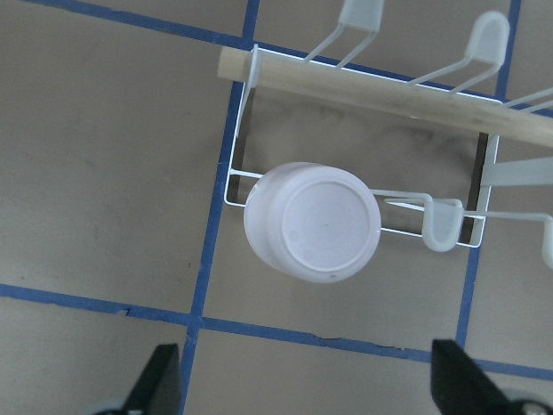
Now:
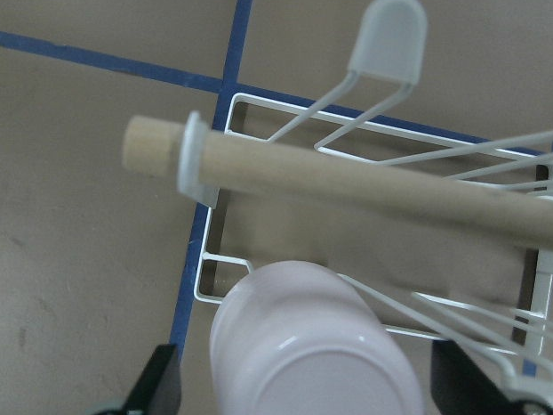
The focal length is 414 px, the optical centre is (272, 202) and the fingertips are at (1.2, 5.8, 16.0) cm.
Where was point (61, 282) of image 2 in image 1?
[123, 193]
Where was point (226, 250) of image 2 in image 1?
[246, 169]
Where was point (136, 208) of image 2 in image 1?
[178, 138]
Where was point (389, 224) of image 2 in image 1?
[368, 148]
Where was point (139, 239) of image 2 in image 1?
[181, 161]
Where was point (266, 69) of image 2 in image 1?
[275, 29]
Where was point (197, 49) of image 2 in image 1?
[222, 14]
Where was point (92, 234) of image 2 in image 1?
[145, 157]
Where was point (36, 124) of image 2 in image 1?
[100, 72]
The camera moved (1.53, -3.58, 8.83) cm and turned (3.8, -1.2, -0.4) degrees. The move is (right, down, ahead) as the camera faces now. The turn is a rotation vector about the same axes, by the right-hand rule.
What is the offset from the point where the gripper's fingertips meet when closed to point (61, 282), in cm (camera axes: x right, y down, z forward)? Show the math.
In image 1: (123, 193)
Lens distortion: small
Without the rotation = (123, 193) rotated by (-3.8, 1.2, 0.4) degrees = (133, 219)
Shift in x = 133 - 61 = 72 px
Pixels from centre = 133 - 272 = -139 px
Depth = (focal length × move right - pixels from centre × move ahead) / shift = (414 × 1.53 - (-139) × 8.83) / 72 = (633.42 - (-1227.37)) / 72 = 1860.79 / 72 = 25.8 cm
Right of the camera = (x - centre x) × depth / focal length = (61 - 272) × 25.8 / 414 = -13.1 cm
Down from the camera = (y - centre y) × depth / focal length = (282 - 202) × 25.8 / 414 = 5.0 cm
From the fingertips = (right, down, depth) - fingertips = (-13.1, 5.0, 25.8) - (1.2, 5.8, 16.0) = (-14.3, -0.8, 9.8) cm
Between the fingers? no
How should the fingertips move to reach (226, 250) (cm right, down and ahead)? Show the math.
In image 1: (246, 169)
Lens distortion: small
Without the rotation = (246, 169) rotated by (-3.8, 1.2, 0.4) degrees = (255, 196)
Shift in y = 196 - 250 = -54 px
Pixels from centre = 196 - 202 = -6 px
Depth = (focal length × move down - pixels from centre × move ahead) / shift = (414 × (-3.58) - (-6) × 8.83) / (-54) = (-1482.12 - (-52.98)) / (-54) = -1429.14 / (-54) = 26.5 cm
Right of the camera = (x - centre x) × depth / focal length = (226 - 272) × 26.5 / 414 = -2.9 cm
Down from the camera = (y - centre y) × depth / focal length = (250 - 202) × 26.5 / 414 = 3.1 cm
From the fingertips = (right, down, depth) - fingertips = (-2.9, 3.1, 26.5) - (1.2, 5.8, 16.0) = (-4.1, -2.7, 10.5) cm
Between the fingers? no
